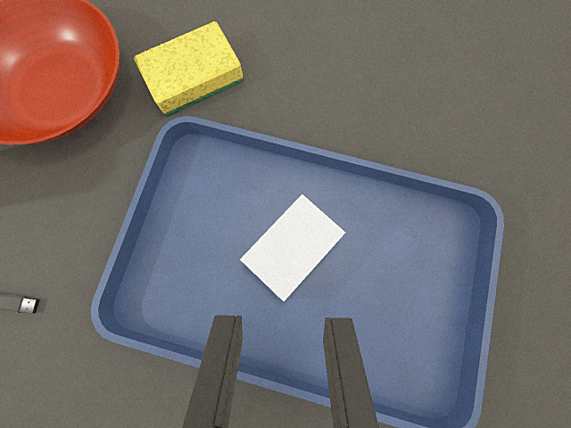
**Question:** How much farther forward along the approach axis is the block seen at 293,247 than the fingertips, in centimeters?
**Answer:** 14.4 centimeters

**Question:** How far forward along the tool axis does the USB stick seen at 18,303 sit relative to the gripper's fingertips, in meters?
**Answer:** 0.133 meters

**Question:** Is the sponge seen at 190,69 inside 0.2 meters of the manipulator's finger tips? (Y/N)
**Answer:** N

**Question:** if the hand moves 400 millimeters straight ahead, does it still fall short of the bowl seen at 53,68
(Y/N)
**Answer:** N

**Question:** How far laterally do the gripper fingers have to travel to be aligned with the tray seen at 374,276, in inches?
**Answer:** Right: 3.1 inches

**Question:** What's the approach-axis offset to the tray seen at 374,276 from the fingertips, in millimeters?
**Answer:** 155 millimeters

